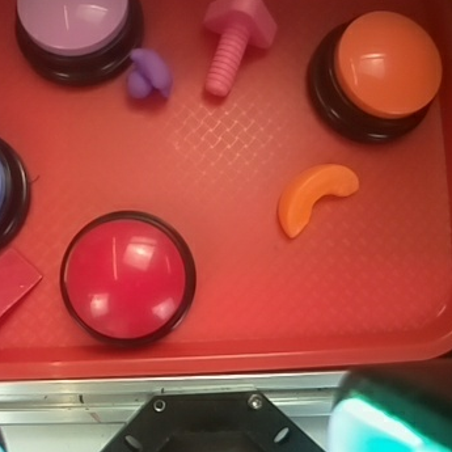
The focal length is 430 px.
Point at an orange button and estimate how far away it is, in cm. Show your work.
Position in the image: (377, 70)
Edge pixels: (348, 26), (426, 104)
Span in pixels = √((426 − 348)² + (104 − 26)²) = 110 px
Real span ≈ 7.1 cm
Depth = focal length × real span / span in pixels = 430 × 7.1 / 110 = 27.8 cm
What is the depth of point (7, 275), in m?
0.280
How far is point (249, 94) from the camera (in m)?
0.296
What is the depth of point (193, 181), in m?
0.293
